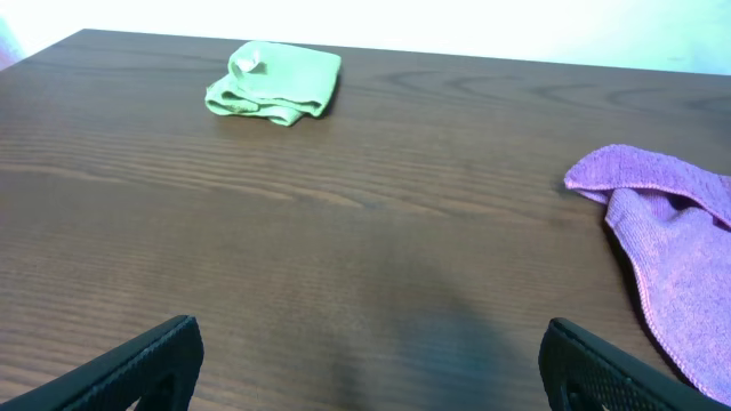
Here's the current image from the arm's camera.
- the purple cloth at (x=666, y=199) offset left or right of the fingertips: 26.6 centimetres to the right.
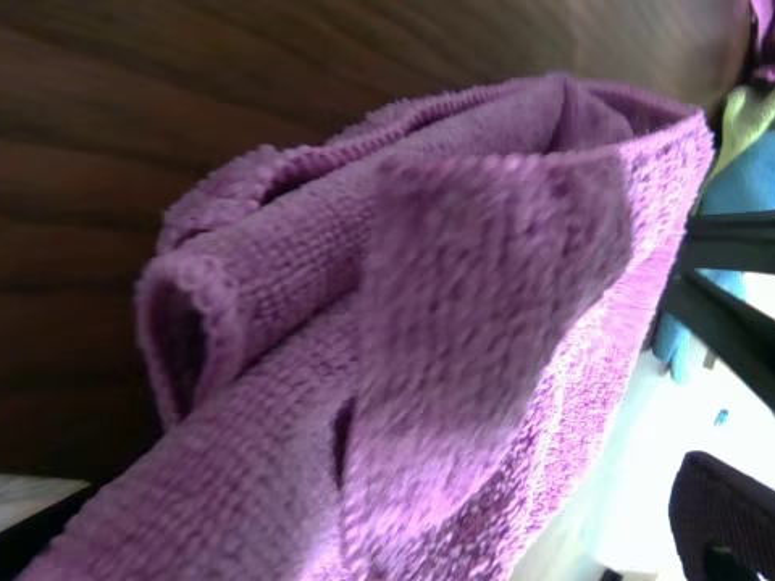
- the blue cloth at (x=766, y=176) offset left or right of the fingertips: 25.6 centimetres to the right.
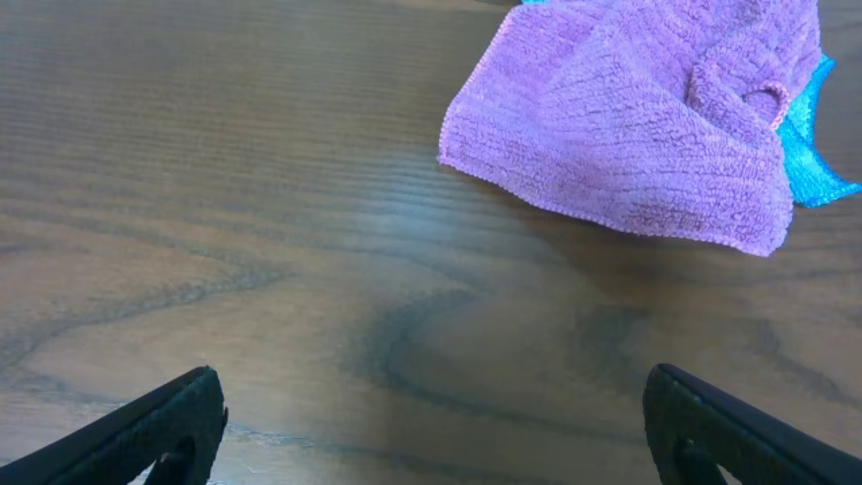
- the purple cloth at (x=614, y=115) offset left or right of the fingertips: 8.0 centimetres to the right.
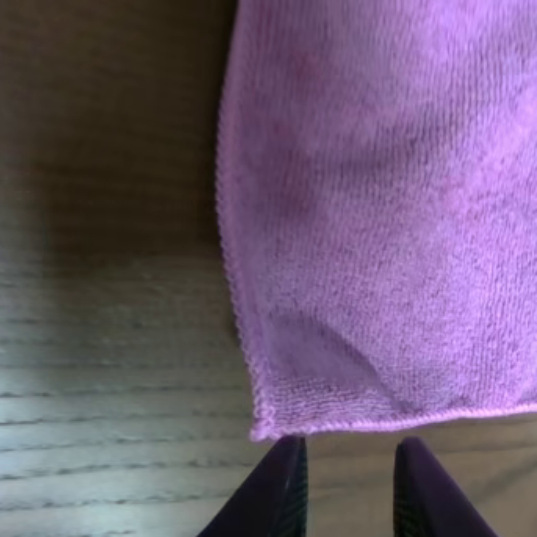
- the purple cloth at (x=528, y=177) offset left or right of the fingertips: 6.6 centimetres to the right.
